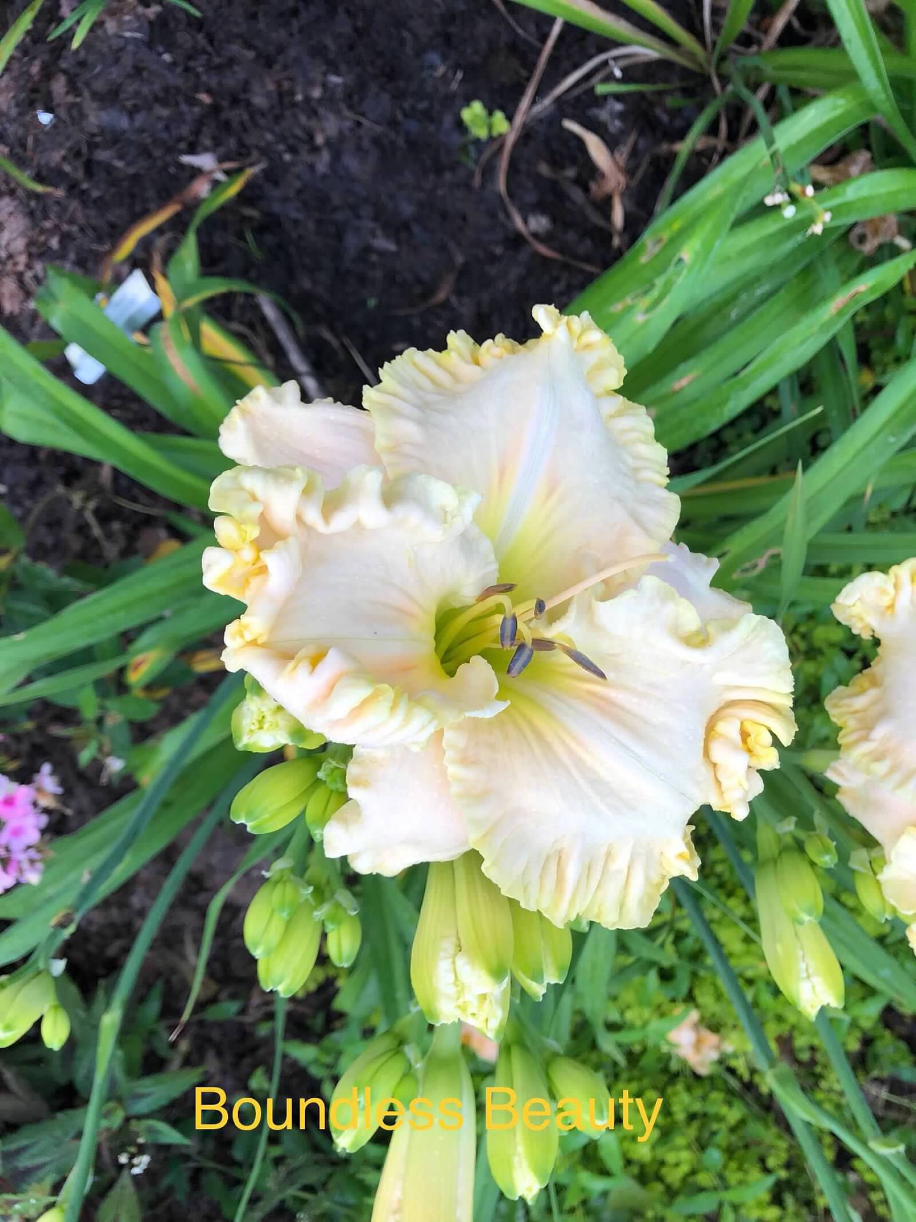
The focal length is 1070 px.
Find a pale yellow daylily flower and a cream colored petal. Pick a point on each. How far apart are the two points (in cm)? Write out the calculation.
Pale yellow daylily flower: pixel (449, 639), depth ~ 27.3 cm
Cream colored petal: pixel (614, 753), depth ~ 25.1 cm
Gap across the image ~ 4.7 cm
Depth gap = 27.3 - 25.1 = 2.2 cm
Straight-line distance = sqrt(gap across the image**2 + depth gap**2) = sqrt(4.7**2 + 2.2**2) = 5.2 cm
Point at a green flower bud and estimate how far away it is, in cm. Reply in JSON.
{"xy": [457, 958], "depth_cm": 27.2}
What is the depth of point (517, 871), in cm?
25.0
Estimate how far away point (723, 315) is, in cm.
37.4
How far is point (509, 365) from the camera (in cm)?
26.8
